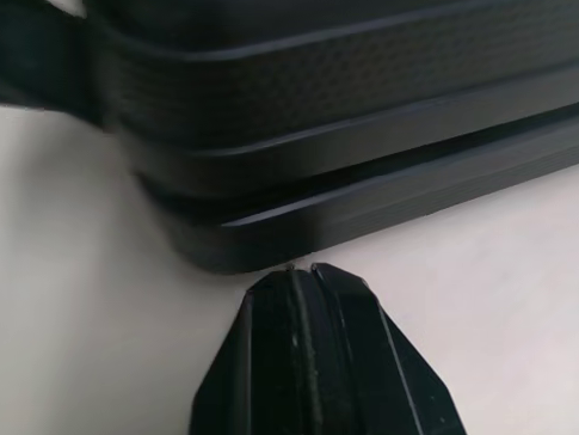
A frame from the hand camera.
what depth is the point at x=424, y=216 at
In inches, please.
~4.3 in
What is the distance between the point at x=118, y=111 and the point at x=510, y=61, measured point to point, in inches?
~2.2 in
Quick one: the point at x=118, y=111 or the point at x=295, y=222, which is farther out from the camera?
the point at x=295, y=222
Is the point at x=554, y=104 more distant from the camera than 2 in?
yes
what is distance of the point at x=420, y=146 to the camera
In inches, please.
~3.2 in
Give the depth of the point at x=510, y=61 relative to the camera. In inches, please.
~2.7 in
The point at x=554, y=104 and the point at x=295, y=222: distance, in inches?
~2.0 in
